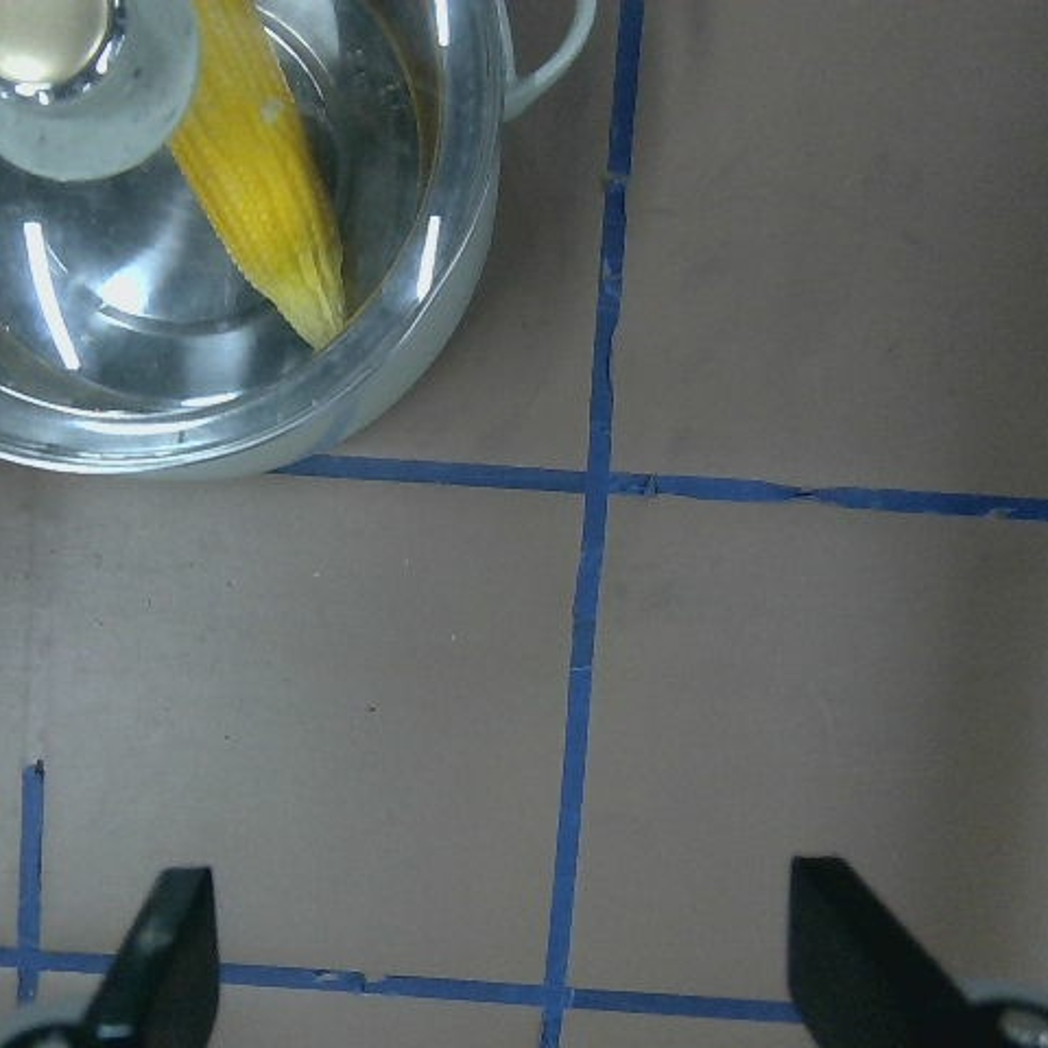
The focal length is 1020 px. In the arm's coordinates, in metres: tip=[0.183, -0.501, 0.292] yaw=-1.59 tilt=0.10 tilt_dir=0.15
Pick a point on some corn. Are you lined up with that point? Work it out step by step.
Corn: at (239, 147)
Spot straight below the gripper: (462, 644)
Error right in the image ≈ -0.075 m
Error up in the image ≈ 0.186 m
Image right, in the arm's axes = (cos(yaw), sin(yaw)) = (cos(-1.59), sin(-1.59)) = (-0.019, -1.000)
Image up, in the arm's axes = (-sin(yaw), cos(yaw)) = (1.000, -0.019)
Move = error right · image right + error up · image up = -0.075 · (-0.019, -1.000) + 0.186 · (1.000, -0.019) = (0.187, 0.071) m
Target = tip + move = (0.183, -0.501) + (0.187, 0.071) = (0.370, -0.430) m
Length of the move = √(0.187² + 0.071²) = 0.200 m
Lined up (within 0.02 m)? 0.200 ≥ 0.02, so no
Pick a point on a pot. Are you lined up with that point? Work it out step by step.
Pot: at (60, 326)
Spot straight below the gripper: (462, 644)
Error right in the image ≈ -0.156 m
Error up in the image ≈ 0.135 m
Image right, in the arm's axes = (cos(yaw), sin(yaw)) = (cos(-1.59), sin(-1.59)) = (-0.019, -1.000)
Image up, in the arm's axes = (-sin(yaw), cos(yaw)) = (1.000, -0.019)
Move = error right · image right + error up · image up = -0.156 · (-0.019, -1.000) + 0.135 · (1.000, -0.019) = (0.138, 0.153) m
Target = tip + move = (0.183, -0.501) + (0.138, 0.153) = (0.321, -0.348) m
Length of the move = √(0.138² + 0.153²) = 0.206 m
Lined up (within 0.02 m)? 0.206 ≥ 0.02, so no
